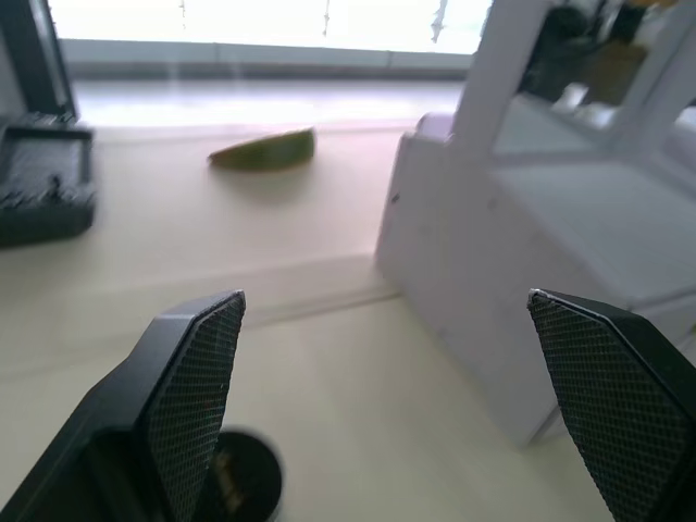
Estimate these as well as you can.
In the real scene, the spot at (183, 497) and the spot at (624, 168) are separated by 34 centimetres, point to point.
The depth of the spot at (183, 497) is 7 centimetres.
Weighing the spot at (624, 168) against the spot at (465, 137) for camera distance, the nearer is the spot at (465, 137).
